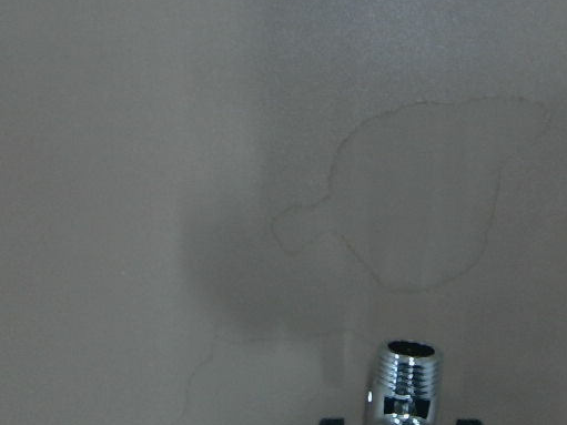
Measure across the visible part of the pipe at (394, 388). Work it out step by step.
True span: about 2.0 cm
Endpoints: (370, 387), (437, 392)
Span in the image = sqrt((437 - 370)^2 + (392 - 387)^2) = 67 px
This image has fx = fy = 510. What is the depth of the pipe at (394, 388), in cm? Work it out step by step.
Depth = focal length * true span / span in the image = 510 * 2.0 / 67 = 15.2 cm
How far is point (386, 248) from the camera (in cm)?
18.9
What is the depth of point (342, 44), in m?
0.19
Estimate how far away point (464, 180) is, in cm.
18.8
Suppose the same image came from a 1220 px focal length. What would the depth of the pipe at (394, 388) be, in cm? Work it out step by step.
Depth = focal length * true span / span in the image = 1220 * 2.0 / 67 = 36.4 cm
